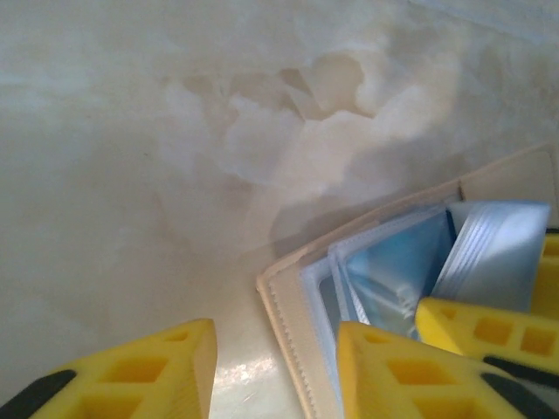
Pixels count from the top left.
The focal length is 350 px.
remaining stroke from the gripper tips to the card holder at [287, 305] - 1.2 inches.
